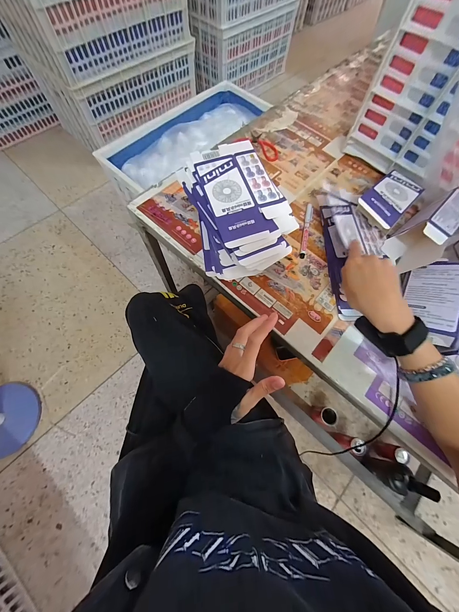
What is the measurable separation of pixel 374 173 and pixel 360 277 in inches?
15.83

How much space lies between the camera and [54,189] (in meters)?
1.437

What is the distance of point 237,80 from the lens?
70.18 inches

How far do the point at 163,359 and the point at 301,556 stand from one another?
0.350m

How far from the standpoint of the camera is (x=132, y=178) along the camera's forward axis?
3.239ft

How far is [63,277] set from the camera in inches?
47.24

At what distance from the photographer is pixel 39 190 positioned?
1419mm

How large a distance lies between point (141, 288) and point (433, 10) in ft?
3.922

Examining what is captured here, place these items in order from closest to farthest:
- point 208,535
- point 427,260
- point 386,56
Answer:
point 208,535 < point 427,260 < point 386,56

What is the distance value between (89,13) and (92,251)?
1049mm

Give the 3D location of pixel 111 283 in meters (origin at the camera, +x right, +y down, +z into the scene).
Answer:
(-0.618, -0.115, 1.202)

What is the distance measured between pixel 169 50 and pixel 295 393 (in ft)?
6.577

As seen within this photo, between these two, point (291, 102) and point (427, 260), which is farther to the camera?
point (291, 102)

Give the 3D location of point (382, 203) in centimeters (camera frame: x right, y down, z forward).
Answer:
(28.6, -19.1, 43.0)

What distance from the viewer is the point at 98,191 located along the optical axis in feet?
4.802

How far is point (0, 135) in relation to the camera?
4.940 ft

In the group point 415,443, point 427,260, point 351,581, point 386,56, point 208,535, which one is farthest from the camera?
point 386,56

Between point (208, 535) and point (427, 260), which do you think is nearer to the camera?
point (208, 535)

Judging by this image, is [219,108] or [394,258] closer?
[394,258]

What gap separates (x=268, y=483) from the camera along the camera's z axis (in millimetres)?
390

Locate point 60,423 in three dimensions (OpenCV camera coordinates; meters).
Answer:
(-0.700, 0.487, 0.953)

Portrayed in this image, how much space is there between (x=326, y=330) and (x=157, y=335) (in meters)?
0.329

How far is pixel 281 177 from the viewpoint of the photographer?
54.2 cm
